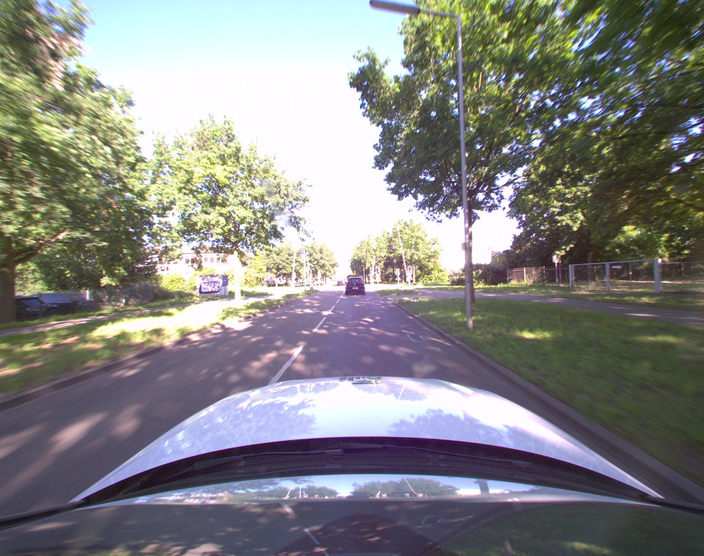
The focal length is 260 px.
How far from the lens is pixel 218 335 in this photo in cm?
801

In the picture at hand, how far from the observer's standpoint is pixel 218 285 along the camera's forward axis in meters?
29.5

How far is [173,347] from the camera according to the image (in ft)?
22.3

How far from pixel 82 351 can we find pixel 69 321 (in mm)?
9478

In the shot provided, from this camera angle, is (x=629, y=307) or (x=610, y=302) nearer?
(x=629, y=307)

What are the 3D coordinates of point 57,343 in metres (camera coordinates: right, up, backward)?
(-7.71, -1.71, -6.78)

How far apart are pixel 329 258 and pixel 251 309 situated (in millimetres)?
42087

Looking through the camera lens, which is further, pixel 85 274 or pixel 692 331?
pixel 85 274

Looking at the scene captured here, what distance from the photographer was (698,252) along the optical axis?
2985 centimetres

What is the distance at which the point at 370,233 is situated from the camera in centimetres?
5501

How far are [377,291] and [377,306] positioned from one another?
14.4 m

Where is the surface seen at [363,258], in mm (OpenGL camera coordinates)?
(1413, 4006, -58794)

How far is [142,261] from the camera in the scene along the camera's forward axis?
2496 centimetres

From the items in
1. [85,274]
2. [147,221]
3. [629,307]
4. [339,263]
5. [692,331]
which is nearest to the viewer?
[692,331]

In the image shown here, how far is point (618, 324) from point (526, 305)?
3.23 meters

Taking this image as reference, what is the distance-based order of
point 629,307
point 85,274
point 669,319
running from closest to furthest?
point 669,319, point 629,307, point 85,274

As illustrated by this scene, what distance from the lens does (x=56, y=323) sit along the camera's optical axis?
35.9 ft

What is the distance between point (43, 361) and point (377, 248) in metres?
49.9

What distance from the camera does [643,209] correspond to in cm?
1255

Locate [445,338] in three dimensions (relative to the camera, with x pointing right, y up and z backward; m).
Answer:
(2.21, -1.54, -6.61)

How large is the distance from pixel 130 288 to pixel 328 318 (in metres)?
24.3

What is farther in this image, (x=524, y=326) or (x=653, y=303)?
(x=653, y=303)

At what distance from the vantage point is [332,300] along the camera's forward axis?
18792mm
